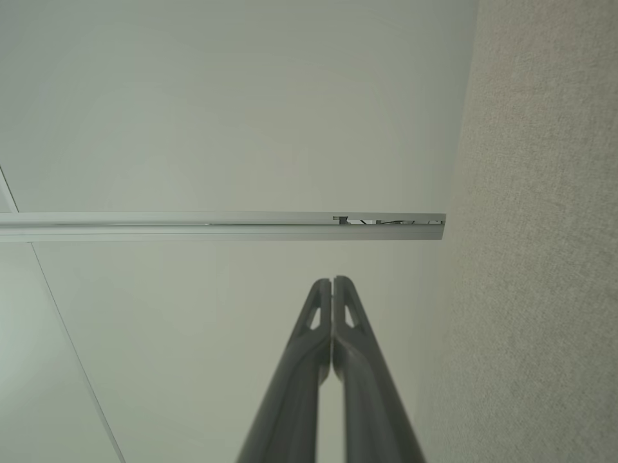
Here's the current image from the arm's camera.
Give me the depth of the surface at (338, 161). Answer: 697 mm.
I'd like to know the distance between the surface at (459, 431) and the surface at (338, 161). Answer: 543 mm.
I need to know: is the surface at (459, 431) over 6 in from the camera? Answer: Yes.
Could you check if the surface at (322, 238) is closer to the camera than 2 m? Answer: Yes.
